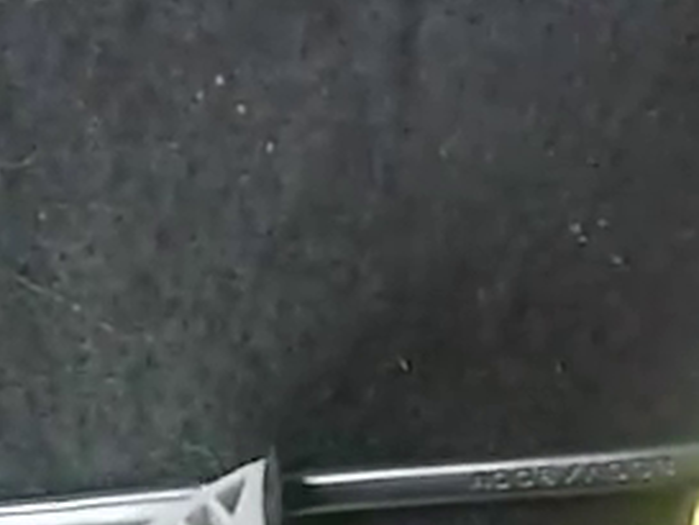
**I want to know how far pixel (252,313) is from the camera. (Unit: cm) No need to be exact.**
12

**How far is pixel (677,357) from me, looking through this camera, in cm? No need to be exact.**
12

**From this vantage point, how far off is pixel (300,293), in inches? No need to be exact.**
5

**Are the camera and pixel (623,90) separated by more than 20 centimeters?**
nope

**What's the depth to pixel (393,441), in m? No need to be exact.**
0.12

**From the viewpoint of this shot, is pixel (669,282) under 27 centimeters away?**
yep

